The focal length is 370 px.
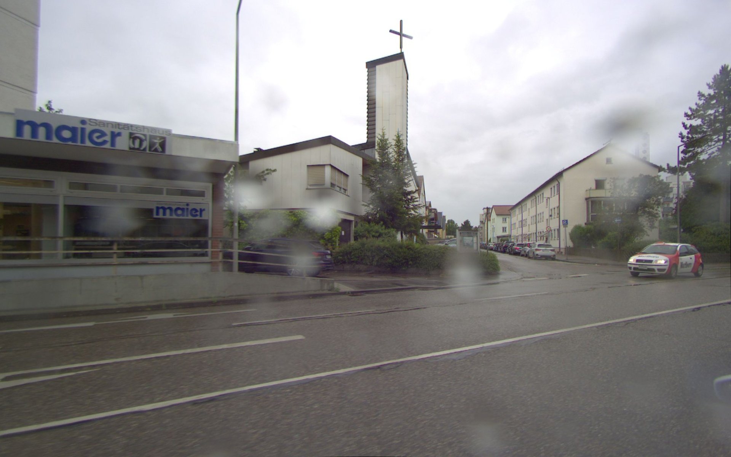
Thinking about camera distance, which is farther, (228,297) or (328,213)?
(328,213)

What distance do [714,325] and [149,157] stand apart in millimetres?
12794

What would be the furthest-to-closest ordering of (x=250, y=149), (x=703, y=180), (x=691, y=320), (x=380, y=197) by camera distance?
(x=703, y=180) > (x=380, y=197) > (x=250, y=149) > (x=691, y=320)

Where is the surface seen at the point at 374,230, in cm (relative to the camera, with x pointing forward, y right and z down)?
(2209, 35, -2)

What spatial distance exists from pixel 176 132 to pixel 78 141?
2110 mm

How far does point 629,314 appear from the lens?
23.3 feet

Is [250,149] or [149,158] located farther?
[250,149]

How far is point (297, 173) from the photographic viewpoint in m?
22.7

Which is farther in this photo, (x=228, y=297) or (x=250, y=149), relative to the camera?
(x=250, y=149)

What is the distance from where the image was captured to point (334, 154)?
23184mm

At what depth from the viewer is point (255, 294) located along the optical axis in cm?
1032

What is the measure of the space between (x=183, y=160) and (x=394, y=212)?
648 inches

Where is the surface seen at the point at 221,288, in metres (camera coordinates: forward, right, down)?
(10.04, -3.94, 1.48)

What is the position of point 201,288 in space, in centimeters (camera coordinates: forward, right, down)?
(985, -439, 143)

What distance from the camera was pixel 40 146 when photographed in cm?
906

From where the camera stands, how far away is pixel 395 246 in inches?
692

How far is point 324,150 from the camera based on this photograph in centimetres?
2231

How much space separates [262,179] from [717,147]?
123 feet

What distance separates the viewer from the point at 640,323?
6.32 metres

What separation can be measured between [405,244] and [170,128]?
1104 cm

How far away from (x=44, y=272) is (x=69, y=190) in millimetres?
2111

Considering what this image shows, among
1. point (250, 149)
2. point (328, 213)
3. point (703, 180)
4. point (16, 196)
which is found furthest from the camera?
point (703, 180)

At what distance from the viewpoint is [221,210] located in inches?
463
